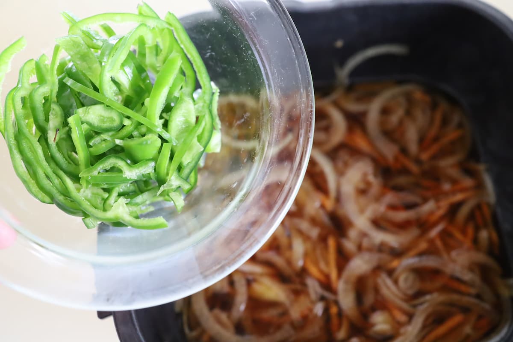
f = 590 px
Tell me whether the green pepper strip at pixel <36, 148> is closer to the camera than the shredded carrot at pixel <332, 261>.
yep
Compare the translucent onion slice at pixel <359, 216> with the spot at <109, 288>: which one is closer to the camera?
the spot at <109, 288>
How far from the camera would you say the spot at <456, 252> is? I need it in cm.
32.6cm
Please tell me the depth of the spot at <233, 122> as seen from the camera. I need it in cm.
27.7cm
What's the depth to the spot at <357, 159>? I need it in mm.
341mm
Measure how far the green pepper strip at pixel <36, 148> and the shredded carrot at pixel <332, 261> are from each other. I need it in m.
0.164m
